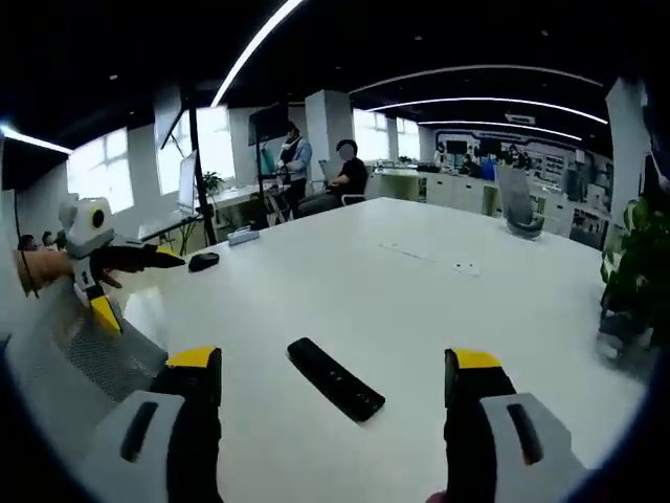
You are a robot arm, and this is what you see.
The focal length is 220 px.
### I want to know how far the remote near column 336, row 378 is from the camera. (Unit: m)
0.236 meters

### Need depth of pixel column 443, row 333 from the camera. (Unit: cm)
29.7 centimeters

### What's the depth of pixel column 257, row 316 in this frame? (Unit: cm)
38.0 centimeters

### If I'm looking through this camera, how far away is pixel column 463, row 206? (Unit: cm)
228.3 centimeters

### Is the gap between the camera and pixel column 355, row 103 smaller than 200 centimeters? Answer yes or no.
no

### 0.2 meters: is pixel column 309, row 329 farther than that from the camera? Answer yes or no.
yes

